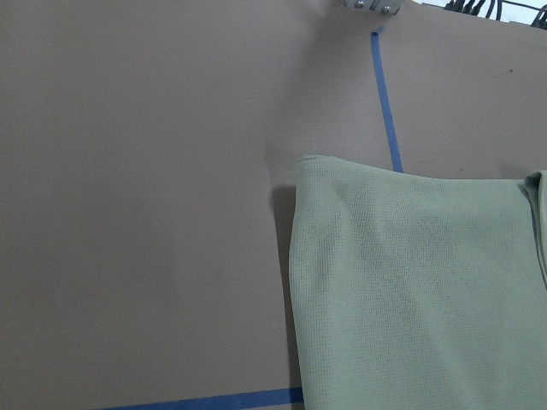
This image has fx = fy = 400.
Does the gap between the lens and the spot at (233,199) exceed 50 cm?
no
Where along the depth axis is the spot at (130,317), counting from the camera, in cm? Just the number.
27.0
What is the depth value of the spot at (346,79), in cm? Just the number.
39.9
